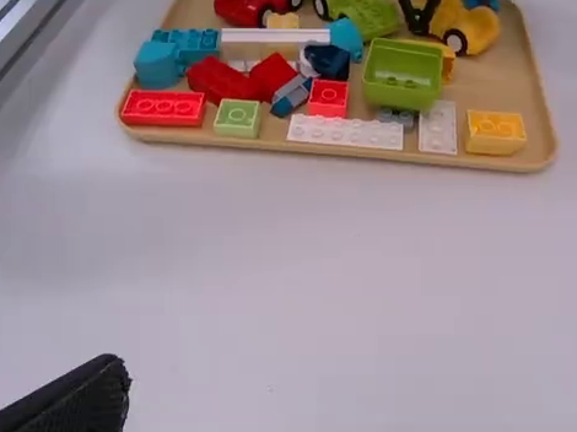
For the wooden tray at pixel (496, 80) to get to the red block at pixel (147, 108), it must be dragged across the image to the left.
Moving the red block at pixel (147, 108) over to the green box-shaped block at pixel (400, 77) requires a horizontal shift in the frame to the right.
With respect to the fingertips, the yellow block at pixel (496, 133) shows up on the right side of the frame.
